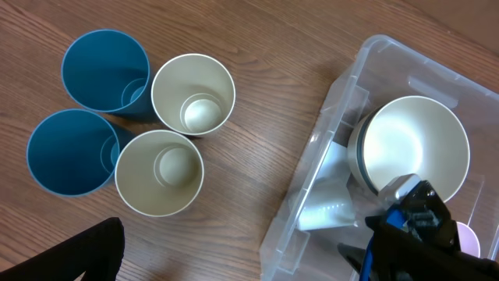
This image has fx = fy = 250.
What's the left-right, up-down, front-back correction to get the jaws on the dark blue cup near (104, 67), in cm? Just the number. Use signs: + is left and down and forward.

19, -1, 27

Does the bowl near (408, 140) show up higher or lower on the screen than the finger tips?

higher

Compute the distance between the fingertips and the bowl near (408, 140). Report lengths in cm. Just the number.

45

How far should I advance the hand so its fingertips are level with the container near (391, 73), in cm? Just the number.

33

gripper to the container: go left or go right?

right

